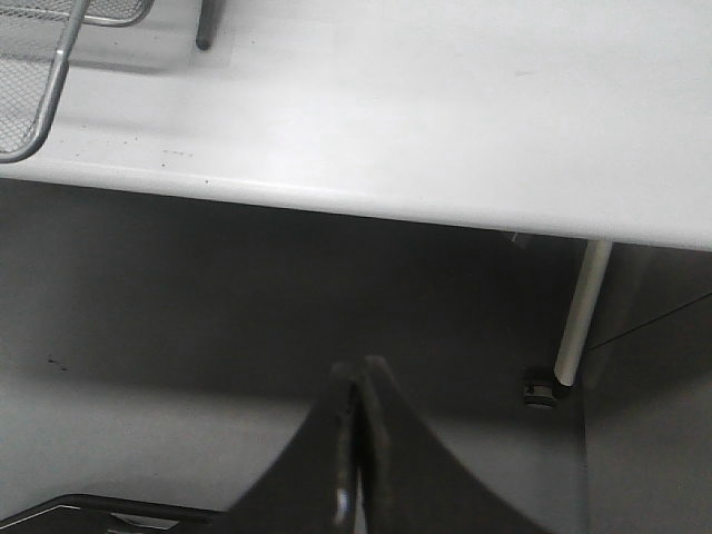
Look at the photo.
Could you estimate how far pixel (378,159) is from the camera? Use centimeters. 38.8 cm
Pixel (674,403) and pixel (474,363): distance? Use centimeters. 42.3 cm
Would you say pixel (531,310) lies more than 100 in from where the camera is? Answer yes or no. No
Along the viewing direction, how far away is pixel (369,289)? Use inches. 43.2 in
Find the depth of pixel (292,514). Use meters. 0.063 m
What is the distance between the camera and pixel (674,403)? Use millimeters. 667 mm
